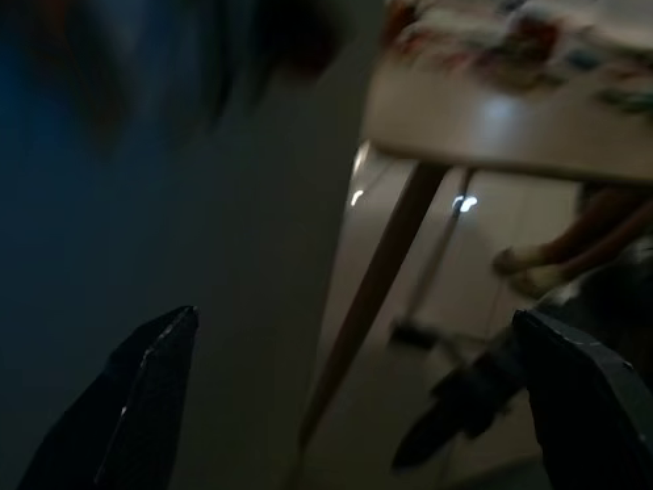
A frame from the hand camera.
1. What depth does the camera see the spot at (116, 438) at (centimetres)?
Approximately 6.9 cm.
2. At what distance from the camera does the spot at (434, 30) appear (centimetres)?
Approximately 106.6 cm.
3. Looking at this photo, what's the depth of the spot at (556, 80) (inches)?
Approximately 37.8 in.
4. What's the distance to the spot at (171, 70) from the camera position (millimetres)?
Approximately 243 mm.
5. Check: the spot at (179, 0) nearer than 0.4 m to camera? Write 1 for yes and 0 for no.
1
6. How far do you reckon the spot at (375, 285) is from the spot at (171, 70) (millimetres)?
Approximately 614 mm.
